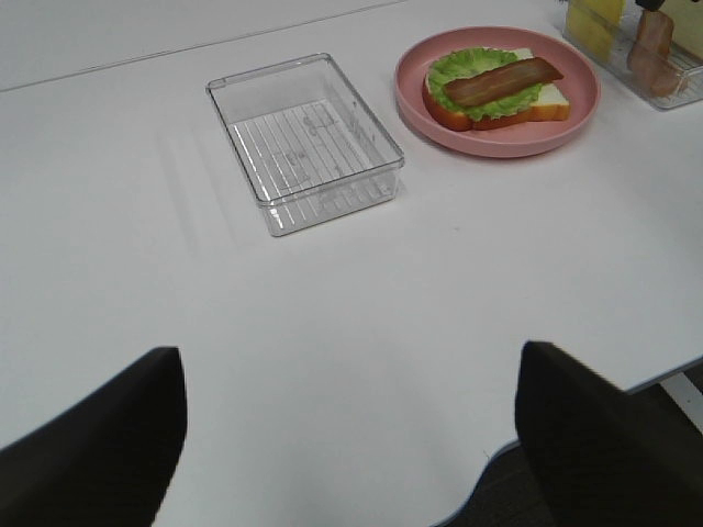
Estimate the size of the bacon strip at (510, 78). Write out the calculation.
Real span: about 11.8 cm
Endpoints: (450, 97), (553, 66)
Apparent span = sqrt((553 - 450)^2 + (97 - 66)^2) = 108 px
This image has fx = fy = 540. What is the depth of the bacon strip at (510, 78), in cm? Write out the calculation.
Distance from the camera = focal length * real span / apparent span = 540 * 11.8 / 108 = 59.0 cm
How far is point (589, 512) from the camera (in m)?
0.09
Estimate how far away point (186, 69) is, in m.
0.65
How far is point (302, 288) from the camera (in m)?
0.44
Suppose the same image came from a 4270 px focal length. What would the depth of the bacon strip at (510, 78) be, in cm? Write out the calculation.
Distance from the camera = focal length * real span / apparent span = 4270 * 11.8 / 108 = 466.5 cm
